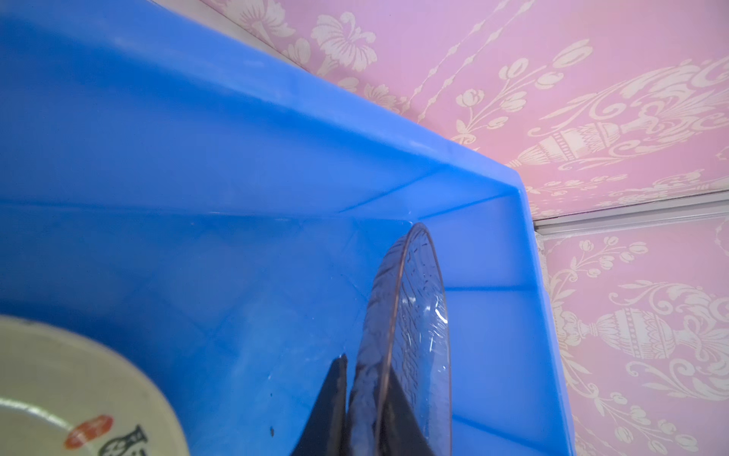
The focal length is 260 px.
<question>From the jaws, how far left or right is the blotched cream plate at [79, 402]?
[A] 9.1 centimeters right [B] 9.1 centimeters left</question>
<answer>[B]</answer>
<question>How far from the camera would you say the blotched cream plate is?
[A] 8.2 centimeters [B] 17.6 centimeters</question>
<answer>[A]</answer>
